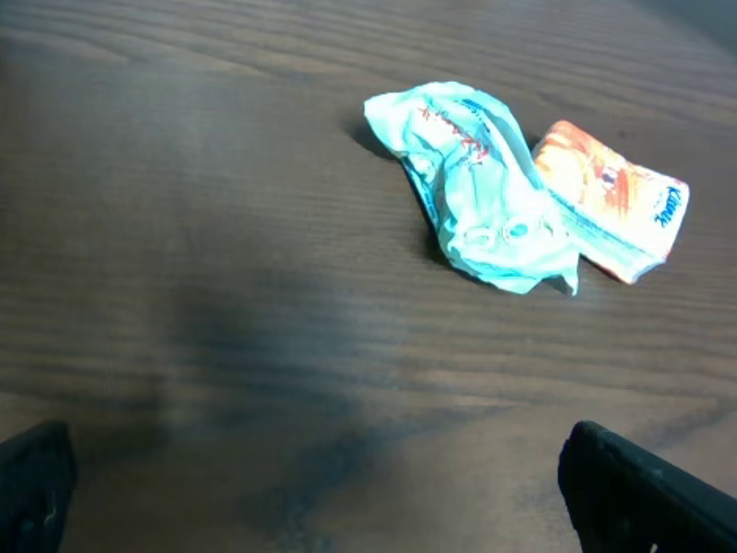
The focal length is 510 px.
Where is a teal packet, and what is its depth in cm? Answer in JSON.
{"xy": [445, 128], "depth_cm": 22.5}
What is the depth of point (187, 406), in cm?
18.0
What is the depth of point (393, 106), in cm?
22.9
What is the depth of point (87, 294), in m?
0.193
